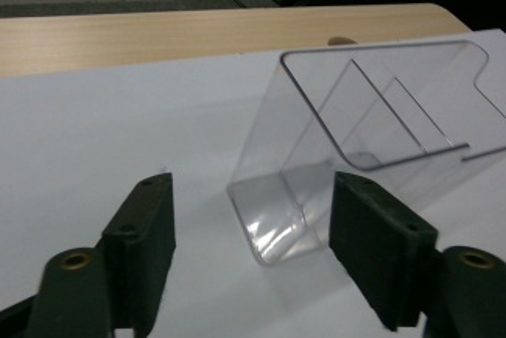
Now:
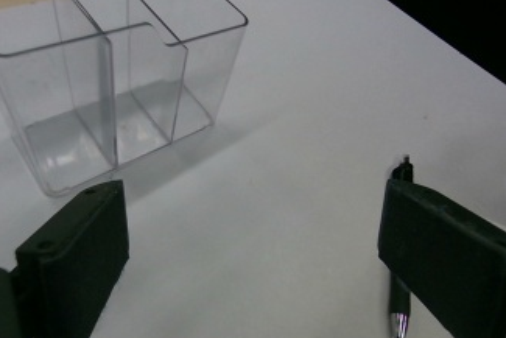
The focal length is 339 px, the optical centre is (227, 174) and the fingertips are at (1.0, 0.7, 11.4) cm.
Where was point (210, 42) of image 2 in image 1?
[488, 159]
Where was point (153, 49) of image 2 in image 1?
[450, 164]
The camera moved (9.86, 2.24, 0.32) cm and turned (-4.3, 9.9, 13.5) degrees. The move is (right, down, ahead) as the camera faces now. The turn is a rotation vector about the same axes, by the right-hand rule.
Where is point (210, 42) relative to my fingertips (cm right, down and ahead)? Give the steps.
Match in image 1: (488, 159)
Lens distortion: small
Without the rotation = (488, 159) rotated by (4.3, -9.9, -13.5) degrees = (396, 88)
Parallax in x = 396 - 210 = 186 px
Pixels from centre = 396 - 227 = 169 px
Depth = (focal length * move right - pixels from centre * move ahead) / parallax = (339 * 9.86 - 169 * 0.32) / 186 = (3342.54 - 54.08) / 186 = 3288.46 / 186 = 17.7 cm
Right of the camera = (x - centre x) * depth / focal length = (210 - 227) * 17.7 / 339 = -0.9 cm
Down from the camera = (y - centre y) * depth / focal length = (42 - 174) * 17.7 / 339 = -6.9 cm
From the fingertips = (right, down, depth) - fingertips = (-0.9, -6.9, 17.7) - (1.0, 0.7, 11.4) = (-1.9, -7.6, 6.3) cm
If I closed now, would that point be between the fingertips? no
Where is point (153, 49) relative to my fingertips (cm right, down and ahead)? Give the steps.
Match in image 1: (450, 164)
Lens distortion: small
Without the rotation = (450, 164) rotated by (4.3, -9.9, -13.5) degrees = (366, 99)
Parallax in x = 366 - 153 = 213 px
Pixels from centre = 366 - 227 = 139 px
Depth = (focal length * move right - pixels from centre * move ahead) / parallax = (339 * 9.86 - 139 * 0.32) / 213 = (3342.54 - 44.48) / 213 = 3298.06 / 213 = 15.5 cm
Right of the camera = (x - centre x) * depth / focal length = (153 - 227) * 15.5 / 339 = -3.4 cm
Down from the camera = (y - centre y) * depth / focal length = (49 - 174) * 15.5 / 339 = -5.7 cm
From the fingertips = (right, down, depth) - fingertips = (-3.4, -5.7, 15.5) - (1.0, 0.7, 11.4) = (-4.4, -6.4, 4.1) cm
If I closed now, would that point be between the fingertips? no
